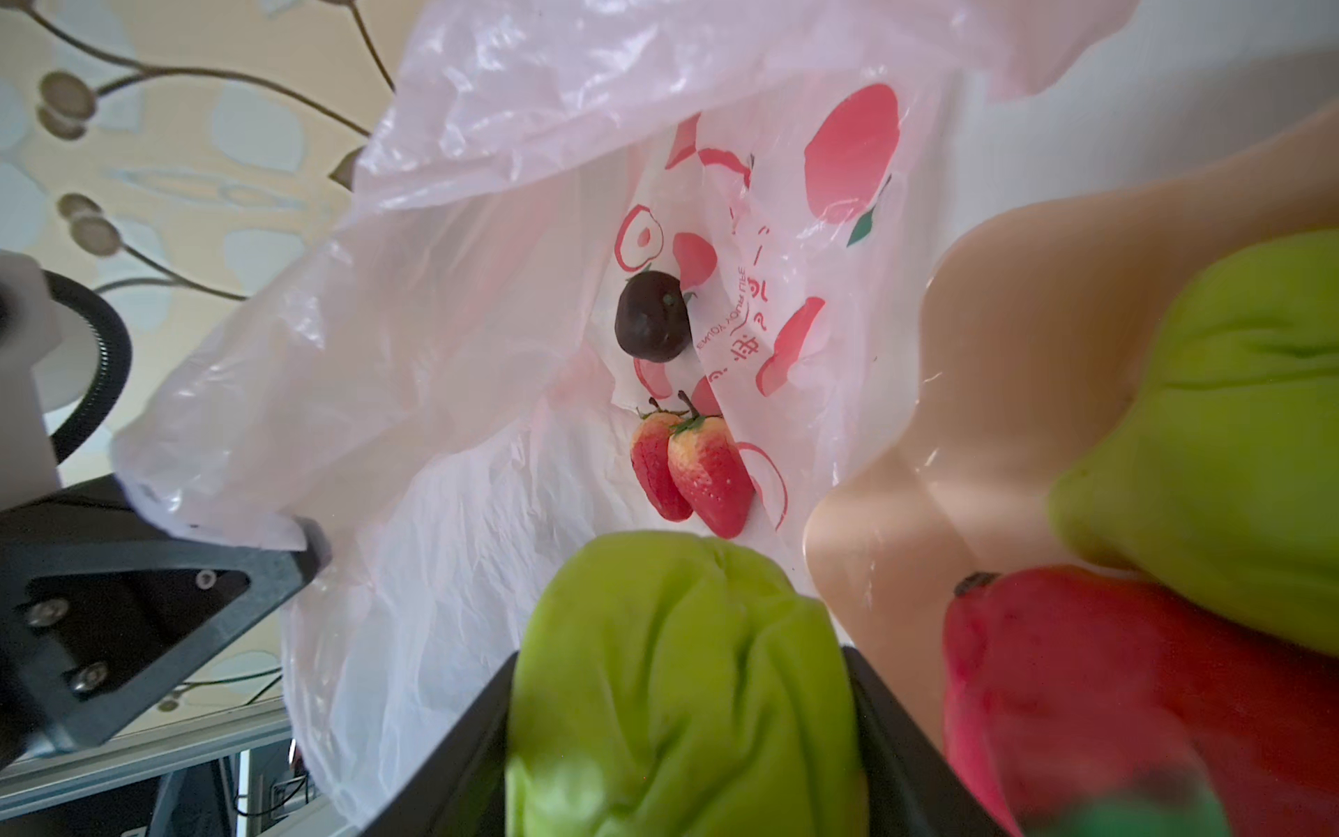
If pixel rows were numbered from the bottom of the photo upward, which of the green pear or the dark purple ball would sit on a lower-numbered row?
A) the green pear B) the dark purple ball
A
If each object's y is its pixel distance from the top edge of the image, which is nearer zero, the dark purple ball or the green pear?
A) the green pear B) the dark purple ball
B
